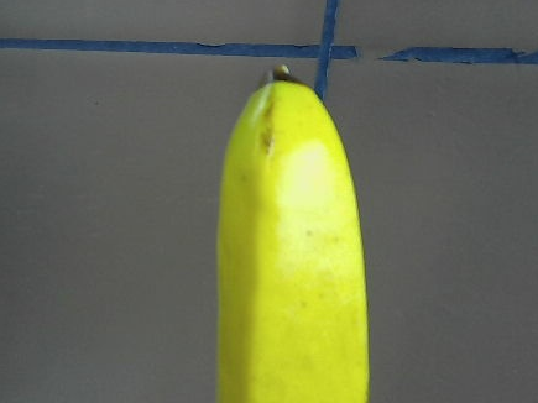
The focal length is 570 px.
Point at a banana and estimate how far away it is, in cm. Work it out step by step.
Position in the image: (293, 354)
Endpoints: (218, 259), (362, 259)
Apparent size = 362 - 218 = 144 px
Actual size: about 3.2 cm
Depth = focal length * actual size / apparent size = 570 * 3.2 / 144 = 12.7 cm
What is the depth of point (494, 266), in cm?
35.1
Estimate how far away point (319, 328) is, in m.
0.119
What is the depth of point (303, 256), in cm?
12.0
